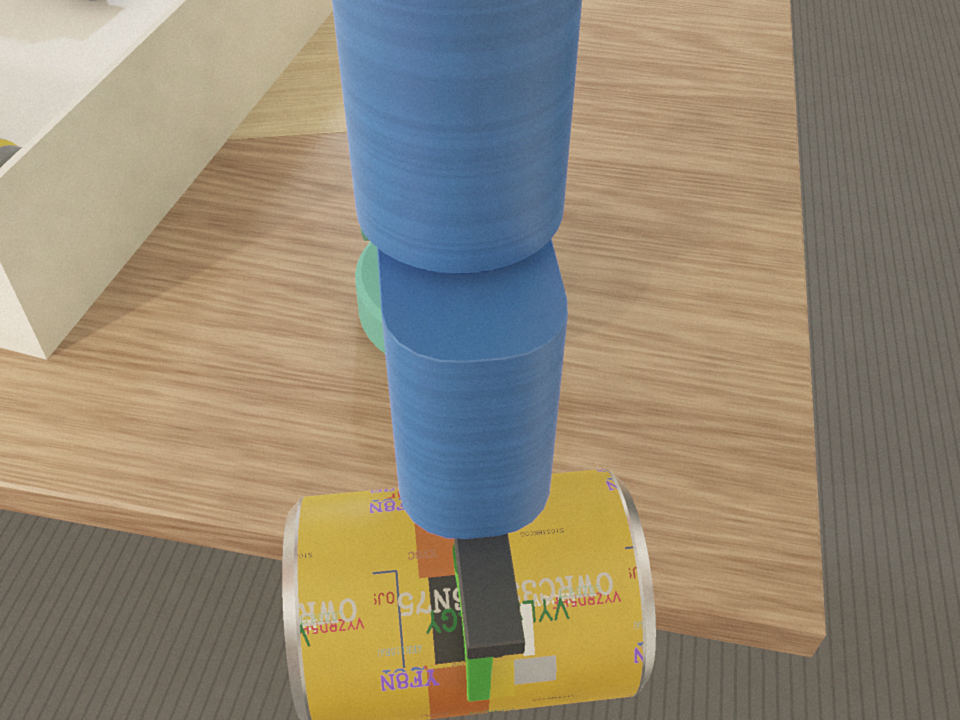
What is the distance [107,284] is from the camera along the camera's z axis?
0.622 meters

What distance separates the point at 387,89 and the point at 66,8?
825 millimetres

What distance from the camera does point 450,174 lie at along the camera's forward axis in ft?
0.540

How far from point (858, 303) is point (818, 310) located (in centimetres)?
7.4

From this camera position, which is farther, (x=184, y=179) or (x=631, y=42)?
(x=631, y=42)

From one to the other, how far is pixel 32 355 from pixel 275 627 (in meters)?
0.703

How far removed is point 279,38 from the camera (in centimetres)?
77.5

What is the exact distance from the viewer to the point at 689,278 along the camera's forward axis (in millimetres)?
639

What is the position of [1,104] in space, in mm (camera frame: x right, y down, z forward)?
(-377, -201, 750)

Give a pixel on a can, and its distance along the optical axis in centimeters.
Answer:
[407, 616], 27.7 centimeters

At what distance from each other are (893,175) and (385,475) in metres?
1.623

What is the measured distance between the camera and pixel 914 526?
1.315m

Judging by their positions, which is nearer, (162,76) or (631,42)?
(162,76)

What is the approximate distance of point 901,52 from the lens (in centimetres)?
214.6

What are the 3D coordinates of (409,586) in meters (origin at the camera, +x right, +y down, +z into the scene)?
(-0.021, 0.066, 0.279)

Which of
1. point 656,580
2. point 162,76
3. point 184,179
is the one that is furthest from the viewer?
point 184,179

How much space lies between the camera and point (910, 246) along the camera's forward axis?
1705 millimetres

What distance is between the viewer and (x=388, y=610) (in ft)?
0.907
